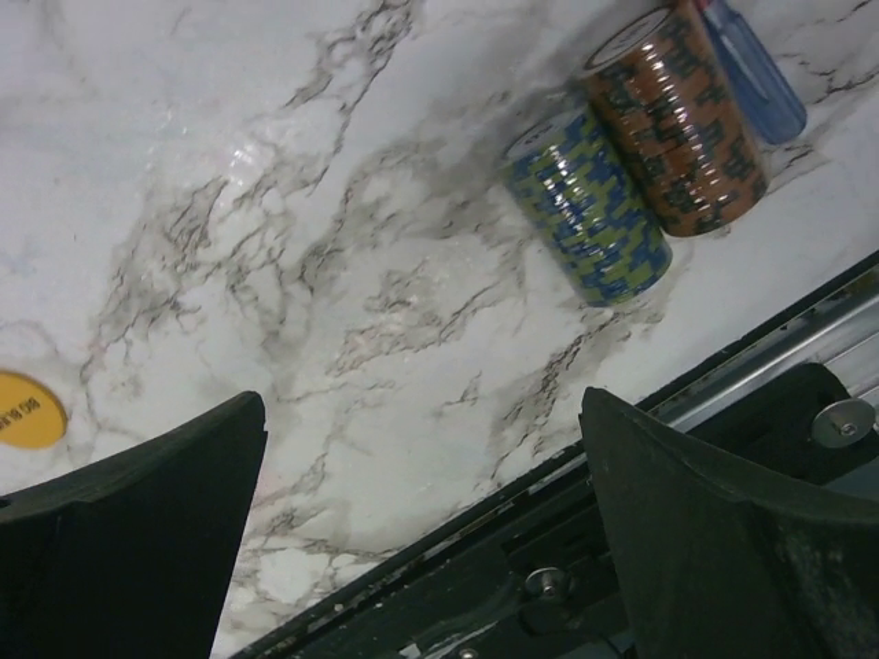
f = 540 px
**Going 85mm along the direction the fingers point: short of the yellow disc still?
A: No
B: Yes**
A

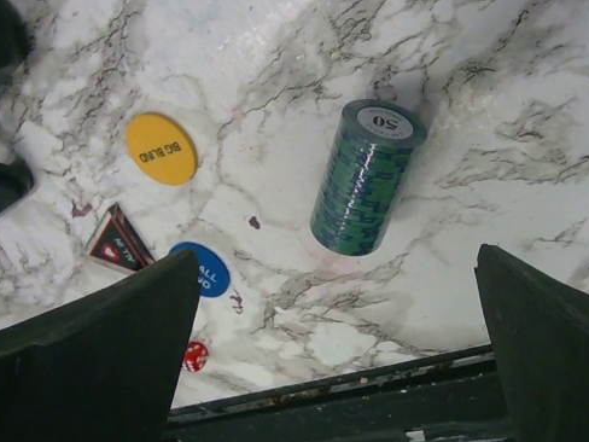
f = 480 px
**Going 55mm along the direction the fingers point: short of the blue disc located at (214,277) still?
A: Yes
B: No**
A

